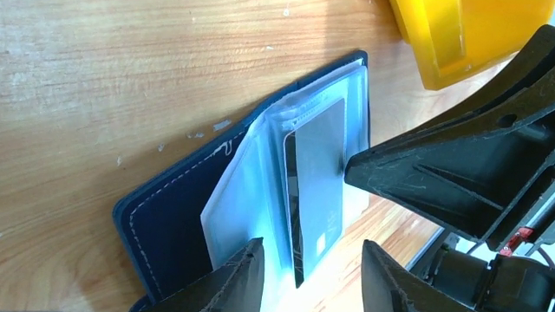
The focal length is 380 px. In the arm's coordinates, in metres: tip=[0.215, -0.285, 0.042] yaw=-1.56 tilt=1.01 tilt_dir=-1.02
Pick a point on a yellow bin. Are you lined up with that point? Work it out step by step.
Yellow bin: pixel (483, 37)
Spot straight below the gripper: (256, 223)
Error right in the image ≈ 0.153 m
Error up in the image ≈ 0.075 m
Image right, in the arm's axes = (cos(yaw), sin(yaw)) = (cos(-1.56), sin(-1.56)) = (0.011, -1.000)
Image up, in the arm's axes = (-sin(yaw), cos(yaw)) = (1.000, 0.011)
Move = error right × image right + error up × image up = 0.153 × (0.011, -1.000) + 0.075 × (1.000, 0.011) = (0.077, -0.152) m
Goal = tip + move = (0.215, -0.285) + (0.077, -0.152) = (0.292, -0.437) m
Length of the move = √(0.077² + (-0.152)²) = 0.170 m
Lined up (within 0.02 m)? 0.170 ≥ 0.02, so no
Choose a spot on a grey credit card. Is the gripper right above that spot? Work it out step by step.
Grey credit card: pixel (315, 142)
Spot straight below the gripper: (256, 223)
Error right in the image ≈ 0.033 m
Error up in the image ≈ 0.031 m
Image right, in the arm's axes = (cos(yaw), sin(yaw)) = (cos(-1.56), sin(-1.56)) = (0.011, -1.000)
Image up, in the arm's axes = (-sin(yaw), cos(yaw)) = (1.000, 0.011)
Move = error right × image right + error up × image up = 0.033 × (0.011, -1.000) + 0.031 × (1.000, 0.011) = (0.031, -0.033) m
Goal = tip + move = (0.215, -0.285) + (0.031, -0.033) = (0.246, -0.318) m
Length of the move = √(0.031² + (-0.033)²) = 0.045 m
Lined up (within 0.02 m)? 0.045 ≥ 0.02, so no
